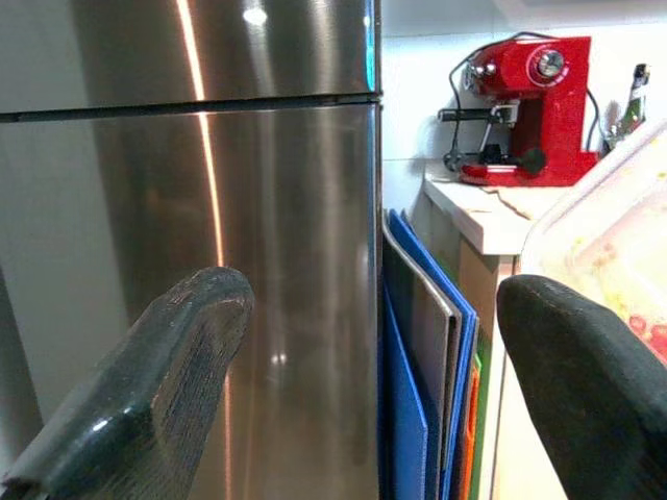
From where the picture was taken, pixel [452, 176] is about 102cm away.
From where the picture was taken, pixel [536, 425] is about 8cm away.
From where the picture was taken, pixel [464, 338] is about 49cm away.
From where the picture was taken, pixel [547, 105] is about 84cm away.
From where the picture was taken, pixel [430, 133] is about 106cm away.
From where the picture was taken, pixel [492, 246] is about 53cm away.
